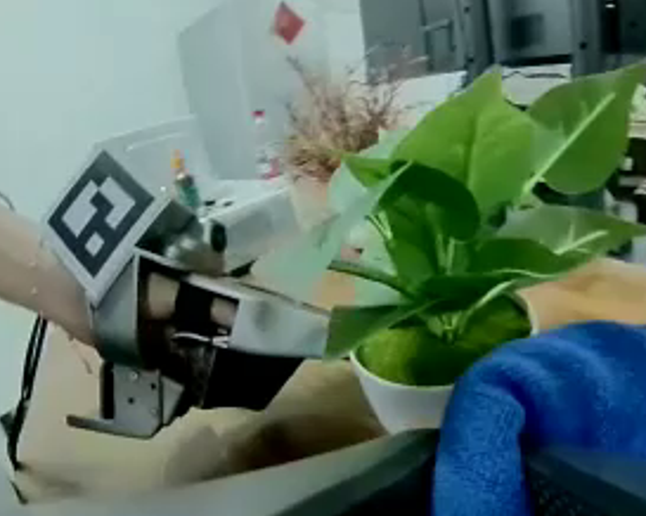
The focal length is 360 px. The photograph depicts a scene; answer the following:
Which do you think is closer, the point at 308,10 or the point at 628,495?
the point at 628,495

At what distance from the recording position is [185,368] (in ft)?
0.793

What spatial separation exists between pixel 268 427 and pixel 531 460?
0.231m

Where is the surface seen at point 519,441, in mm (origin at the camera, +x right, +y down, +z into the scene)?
(49, 51, 80)

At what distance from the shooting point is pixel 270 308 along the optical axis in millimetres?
202

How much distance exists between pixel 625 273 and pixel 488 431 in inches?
13.14

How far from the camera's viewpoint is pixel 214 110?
1.644m

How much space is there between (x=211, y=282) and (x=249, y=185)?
38.78 inches

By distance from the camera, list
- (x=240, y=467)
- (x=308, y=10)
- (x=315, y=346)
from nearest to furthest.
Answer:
(x=315, y=346), (x=240, y=467), (x=308, y=10)

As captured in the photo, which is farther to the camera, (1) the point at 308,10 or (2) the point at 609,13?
(1) the point at 308,10

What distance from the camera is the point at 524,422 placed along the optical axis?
8.2 centimetres

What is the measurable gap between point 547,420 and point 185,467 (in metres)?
0.267

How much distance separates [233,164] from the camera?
1.685 metres

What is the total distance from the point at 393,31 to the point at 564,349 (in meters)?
0.985

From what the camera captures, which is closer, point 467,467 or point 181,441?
point 467,467

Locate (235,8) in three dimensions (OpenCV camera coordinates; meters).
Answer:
(-0.416, -0.957, 1.356)

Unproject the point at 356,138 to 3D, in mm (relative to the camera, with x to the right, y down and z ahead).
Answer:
(35, -150, 452)

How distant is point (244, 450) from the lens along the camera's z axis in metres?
0.256

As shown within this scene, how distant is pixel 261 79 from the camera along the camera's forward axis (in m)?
1.502

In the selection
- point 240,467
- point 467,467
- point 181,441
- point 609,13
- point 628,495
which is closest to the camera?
point 628,495

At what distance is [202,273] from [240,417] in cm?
13.5

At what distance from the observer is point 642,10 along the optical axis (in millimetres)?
326

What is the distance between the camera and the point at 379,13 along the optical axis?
0.885m
